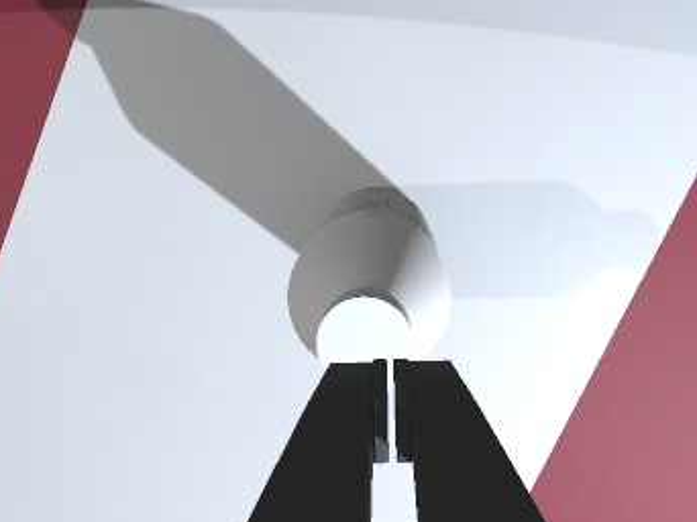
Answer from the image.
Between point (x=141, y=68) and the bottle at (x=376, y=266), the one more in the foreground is the bottle at (x=376, y=266).
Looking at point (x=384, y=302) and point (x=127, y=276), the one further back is point (x=127, y=276).
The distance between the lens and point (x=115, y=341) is 42.9 centimeters.
